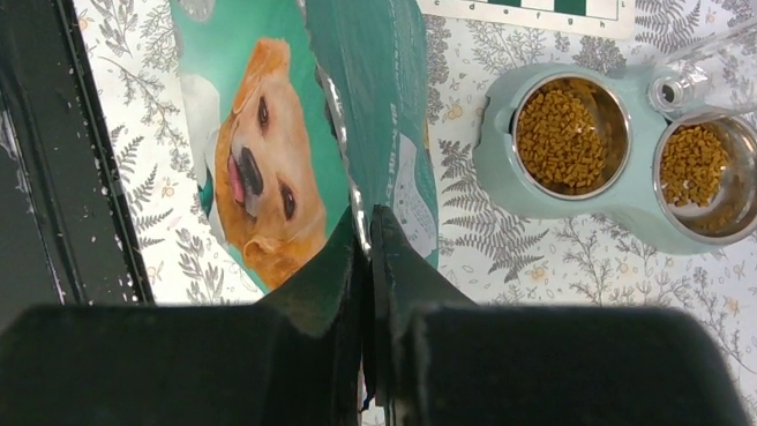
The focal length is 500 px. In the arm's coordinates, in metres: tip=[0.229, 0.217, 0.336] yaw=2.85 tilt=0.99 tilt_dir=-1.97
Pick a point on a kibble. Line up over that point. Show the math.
Kibble: at (560, 140)
Spot straight below the gripper: (319, 209)
Error right in the image ≈ 0.232 m
Error up in the image ≈ 0.066 m
Image right, in the arm's axes = (cos(yaw), sin(yaw)) = (cos(2.85), sin(2.85)) = (-0.958, 0.287)
Image up, in the arm's axes = (-sin(yaw), cos(yaw)) = (-0.287, -0.958)
Move = error right × image right + error up × image up = 0.232 × (-0.958, 0.287) + 0.066 × (-0.287, -0.958) = (-0.241, 0.003) m
Target = tip + move = (0.229, 0.217) + (-0.241, 0.003) = (-0.012, 0.220) m
Length of the move = √((-0.241)² + 0.003²) = 0.241 m
Already lined up (within 0.02 m)? 0.241 ≥ 0.02, so no
